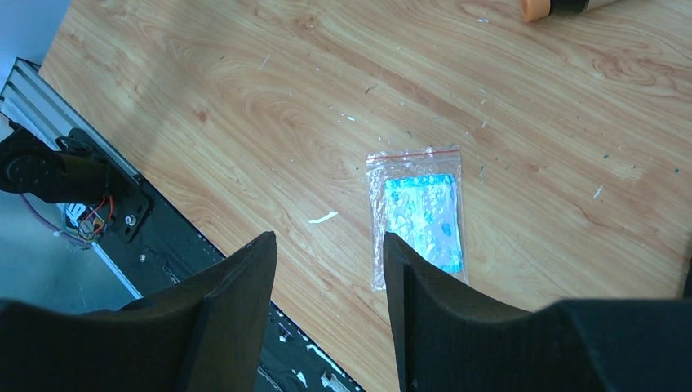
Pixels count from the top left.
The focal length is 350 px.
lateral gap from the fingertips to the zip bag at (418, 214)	8 centimeters to the right
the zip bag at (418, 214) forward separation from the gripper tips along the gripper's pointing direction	12 centimeters
